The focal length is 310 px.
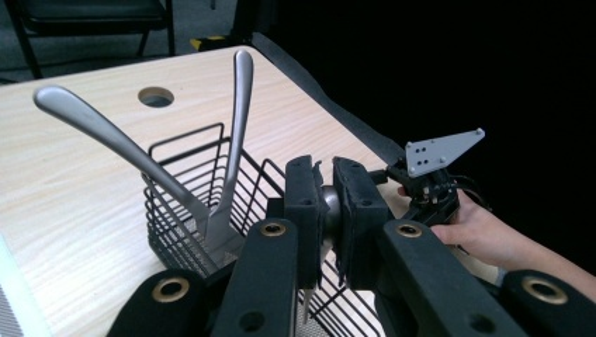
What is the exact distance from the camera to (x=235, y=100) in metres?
0.243

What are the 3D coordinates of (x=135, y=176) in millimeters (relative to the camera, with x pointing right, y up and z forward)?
(-191, -9, 357)

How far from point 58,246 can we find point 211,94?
0.963 feet

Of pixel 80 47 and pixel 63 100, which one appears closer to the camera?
pixel 63 100

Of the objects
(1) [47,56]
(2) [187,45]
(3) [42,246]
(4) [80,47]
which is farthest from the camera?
(2) [187,45]

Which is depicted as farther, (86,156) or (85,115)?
(86,156)

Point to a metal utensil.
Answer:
[328, 211]

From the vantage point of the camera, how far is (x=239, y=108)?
24.3cm

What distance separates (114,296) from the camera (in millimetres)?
273

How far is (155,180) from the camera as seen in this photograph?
0.703ft

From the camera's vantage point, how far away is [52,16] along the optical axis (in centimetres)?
84.1

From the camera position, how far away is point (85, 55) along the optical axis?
4.431 ft

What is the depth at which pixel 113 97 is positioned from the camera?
0.423 metres

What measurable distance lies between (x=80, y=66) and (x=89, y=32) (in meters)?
0.487

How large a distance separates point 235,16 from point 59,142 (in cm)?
142.5

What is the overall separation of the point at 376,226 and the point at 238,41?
1.705 m

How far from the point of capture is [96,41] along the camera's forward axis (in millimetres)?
1431

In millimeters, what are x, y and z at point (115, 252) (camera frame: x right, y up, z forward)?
(-179, -82, 297)
